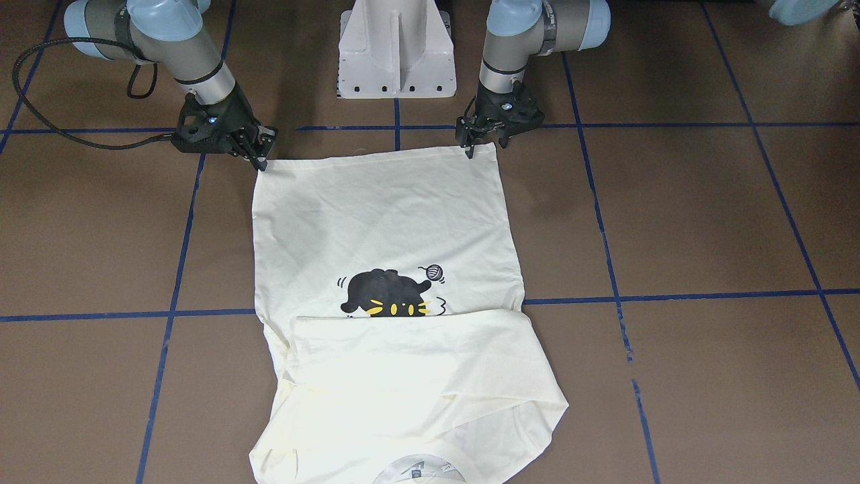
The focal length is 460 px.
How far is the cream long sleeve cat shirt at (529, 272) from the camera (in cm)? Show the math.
Edge pixels: (492, 146), (566, 398)
Actual size ≈ 51.7 cm
Apparent size = √((566 − 492)² + (398 − 146)²) = 263 px
Depth = focal length × actual size / apparent size = 460 × 51.7 / 263 = 90.4 cm
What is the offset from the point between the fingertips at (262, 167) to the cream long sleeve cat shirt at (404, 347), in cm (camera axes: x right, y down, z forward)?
27.1, 32.2, -7.0
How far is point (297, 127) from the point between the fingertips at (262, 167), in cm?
16.3
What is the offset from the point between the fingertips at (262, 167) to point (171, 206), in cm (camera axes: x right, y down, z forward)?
-18.4, 6.9, 2.6
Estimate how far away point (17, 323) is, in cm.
78.7
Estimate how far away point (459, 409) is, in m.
0.752
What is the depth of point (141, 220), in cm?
88.3
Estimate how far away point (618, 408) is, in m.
0.777
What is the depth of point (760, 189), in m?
0.972
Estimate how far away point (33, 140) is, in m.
0.939
